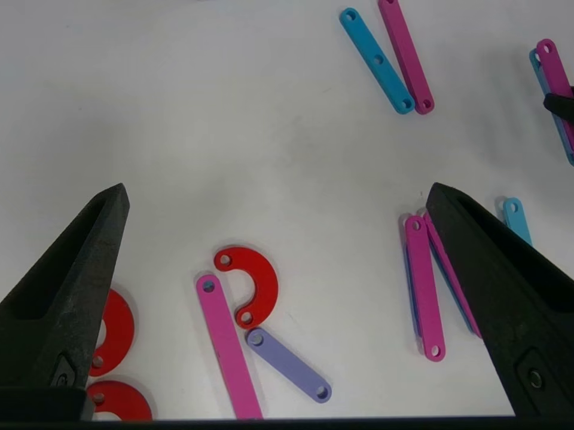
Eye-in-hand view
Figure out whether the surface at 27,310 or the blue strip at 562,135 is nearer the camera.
surface at 27,310
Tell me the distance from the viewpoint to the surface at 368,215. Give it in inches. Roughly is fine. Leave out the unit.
14
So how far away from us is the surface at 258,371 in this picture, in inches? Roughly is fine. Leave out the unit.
13
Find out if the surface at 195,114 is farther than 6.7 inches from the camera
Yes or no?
Yes
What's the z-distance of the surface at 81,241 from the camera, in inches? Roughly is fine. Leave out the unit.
4
